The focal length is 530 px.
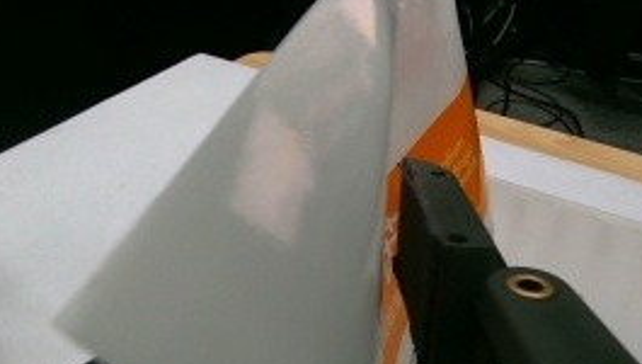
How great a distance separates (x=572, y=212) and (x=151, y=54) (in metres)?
1.075

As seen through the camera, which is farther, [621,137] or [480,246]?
[621,137]

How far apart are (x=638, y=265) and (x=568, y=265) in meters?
0.023

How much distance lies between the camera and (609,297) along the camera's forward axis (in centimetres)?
18.1

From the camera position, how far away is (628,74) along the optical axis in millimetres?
1696

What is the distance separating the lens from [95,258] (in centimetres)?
30.8

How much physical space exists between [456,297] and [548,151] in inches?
13.99

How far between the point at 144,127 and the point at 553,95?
5.137 feet

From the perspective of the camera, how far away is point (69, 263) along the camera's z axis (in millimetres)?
307

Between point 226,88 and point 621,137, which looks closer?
point 226,88

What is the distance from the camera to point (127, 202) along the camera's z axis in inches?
13.65

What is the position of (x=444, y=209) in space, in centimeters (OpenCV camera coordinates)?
(2.0, 0.4, 8.3)

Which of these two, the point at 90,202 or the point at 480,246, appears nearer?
the point at 480,246

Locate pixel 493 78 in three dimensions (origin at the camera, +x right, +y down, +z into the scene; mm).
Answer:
(590, -353, 1785)

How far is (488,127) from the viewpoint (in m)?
0.425

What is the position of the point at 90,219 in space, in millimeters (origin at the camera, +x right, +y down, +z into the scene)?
(-145, 24, 337)

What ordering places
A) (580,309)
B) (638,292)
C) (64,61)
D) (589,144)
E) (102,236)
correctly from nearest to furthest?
(580,309) < (638,292) < (102,236) < (589,144) < (64,61)

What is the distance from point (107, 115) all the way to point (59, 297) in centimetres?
19.7

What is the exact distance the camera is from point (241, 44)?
4.309 feet

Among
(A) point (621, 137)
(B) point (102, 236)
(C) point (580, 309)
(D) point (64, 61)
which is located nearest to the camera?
(C) point (580, 309)

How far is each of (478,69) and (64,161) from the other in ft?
5.114

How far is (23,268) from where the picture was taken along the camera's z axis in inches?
12.13

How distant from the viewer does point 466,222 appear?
8.0 centimetres
